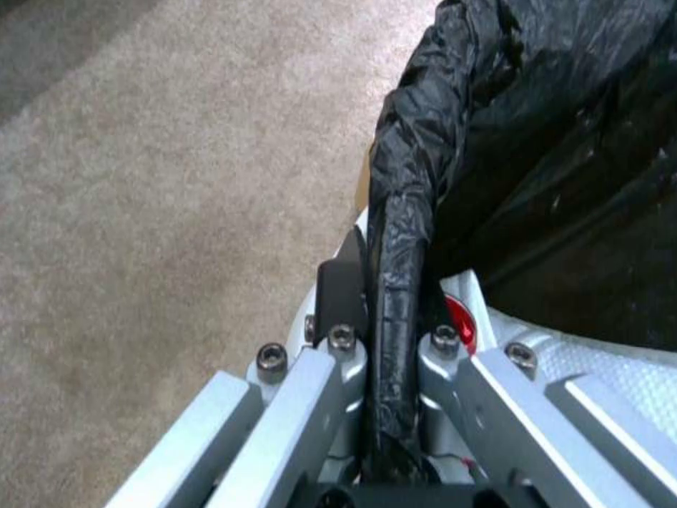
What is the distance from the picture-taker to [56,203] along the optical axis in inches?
15.76

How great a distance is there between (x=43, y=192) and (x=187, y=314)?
0.676 feet

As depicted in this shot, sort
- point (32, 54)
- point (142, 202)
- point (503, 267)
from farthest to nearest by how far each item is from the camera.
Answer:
point (32, 54) → point (142, 202) → point (503, 267)

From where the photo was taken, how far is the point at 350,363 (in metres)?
0.093

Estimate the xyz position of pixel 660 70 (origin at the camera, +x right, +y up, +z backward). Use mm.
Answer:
(142, 61, -154)

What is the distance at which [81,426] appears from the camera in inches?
12.93

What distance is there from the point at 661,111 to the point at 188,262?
40.4cm

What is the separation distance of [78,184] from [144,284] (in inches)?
5.19

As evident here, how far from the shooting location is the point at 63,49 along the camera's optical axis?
47.9 cm

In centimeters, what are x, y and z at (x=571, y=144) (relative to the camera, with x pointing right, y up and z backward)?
(11.7, 4.1, -17.5)

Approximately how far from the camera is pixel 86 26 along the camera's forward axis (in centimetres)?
50.0

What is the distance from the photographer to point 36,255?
376mm

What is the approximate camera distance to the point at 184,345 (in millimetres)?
368

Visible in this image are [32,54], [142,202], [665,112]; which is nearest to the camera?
[665,112]

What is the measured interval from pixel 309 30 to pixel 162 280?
1.227 feet

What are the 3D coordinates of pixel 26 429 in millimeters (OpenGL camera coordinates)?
(-288, -121, -321)

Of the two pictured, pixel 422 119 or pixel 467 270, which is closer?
pixel 422 119

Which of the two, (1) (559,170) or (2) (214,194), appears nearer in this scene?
(1) (559,170)

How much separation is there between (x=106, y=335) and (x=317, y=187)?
0.882 ft

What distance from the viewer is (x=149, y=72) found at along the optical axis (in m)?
0.489

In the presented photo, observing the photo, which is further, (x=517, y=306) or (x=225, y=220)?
(x=225, y=220)

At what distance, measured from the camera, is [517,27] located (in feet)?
0.455

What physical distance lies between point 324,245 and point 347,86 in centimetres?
21.2
